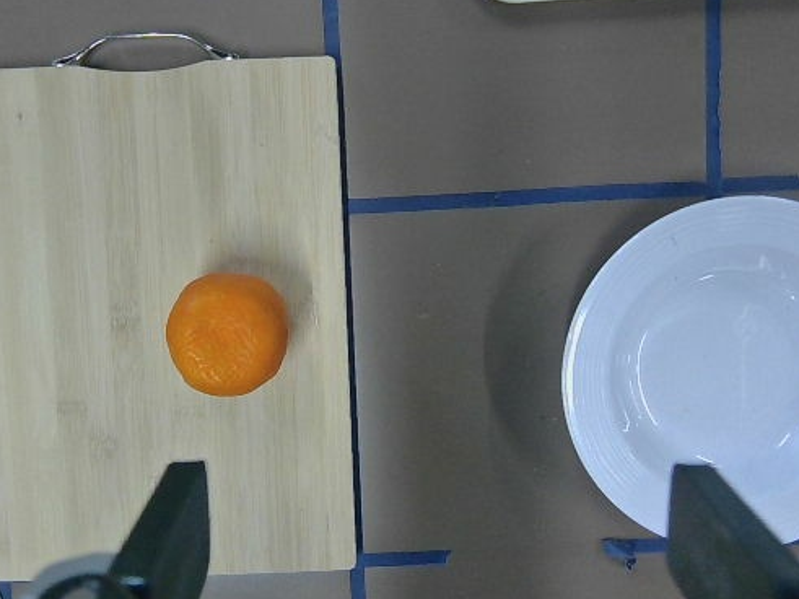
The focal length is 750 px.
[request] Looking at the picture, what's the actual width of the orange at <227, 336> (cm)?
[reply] 6.9 cm
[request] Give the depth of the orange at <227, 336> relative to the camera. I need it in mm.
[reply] 422 mm
